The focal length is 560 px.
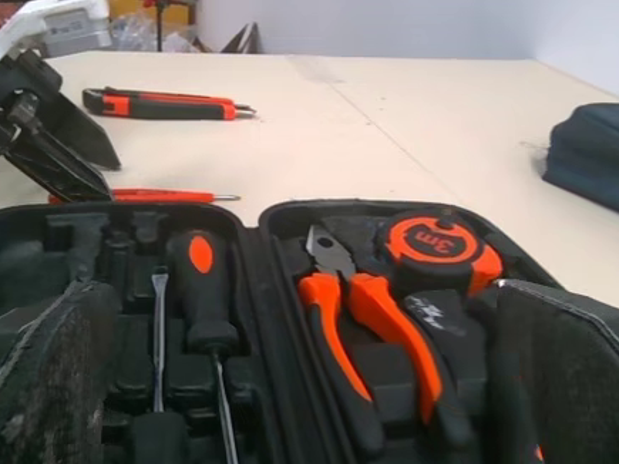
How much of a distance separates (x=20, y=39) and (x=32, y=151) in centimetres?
6.2

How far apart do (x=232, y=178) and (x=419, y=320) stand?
204mm

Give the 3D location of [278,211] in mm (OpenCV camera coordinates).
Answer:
(-19, -12, 325)

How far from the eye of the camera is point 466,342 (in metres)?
0.252

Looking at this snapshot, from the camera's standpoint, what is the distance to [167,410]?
20.9cm

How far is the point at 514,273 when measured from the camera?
0.999ft

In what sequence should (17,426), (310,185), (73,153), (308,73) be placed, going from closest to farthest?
(17,426) → (73,153) → (310,185) → (308,73)

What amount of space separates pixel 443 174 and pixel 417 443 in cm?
30.1

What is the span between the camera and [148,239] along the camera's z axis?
11.61 inches

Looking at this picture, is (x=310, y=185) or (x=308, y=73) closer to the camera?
(x=310, y=185)

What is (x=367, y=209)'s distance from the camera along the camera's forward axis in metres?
0.344

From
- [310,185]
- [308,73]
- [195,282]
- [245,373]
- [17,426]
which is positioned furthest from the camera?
[308,73]

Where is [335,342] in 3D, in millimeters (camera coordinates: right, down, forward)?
(10, 47, 239)

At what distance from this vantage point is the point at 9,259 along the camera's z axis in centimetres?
28.2

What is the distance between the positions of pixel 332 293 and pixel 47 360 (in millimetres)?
207

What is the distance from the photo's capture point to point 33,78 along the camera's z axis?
31.6 centimetres

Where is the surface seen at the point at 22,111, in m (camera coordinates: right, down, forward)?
(-0.161, -0.067, 0.303)

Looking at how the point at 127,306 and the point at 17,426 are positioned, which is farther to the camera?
the point at 127,306

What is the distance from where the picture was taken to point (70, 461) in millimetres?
72

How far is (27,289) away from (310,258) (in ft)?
0.474

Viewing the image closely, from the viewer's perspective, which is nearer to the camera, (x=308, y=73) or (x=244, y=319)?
(x=244, y=319)

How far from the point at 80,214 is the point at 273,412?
6.55 inches

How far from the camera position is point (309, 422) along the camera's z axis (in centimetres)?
20.3
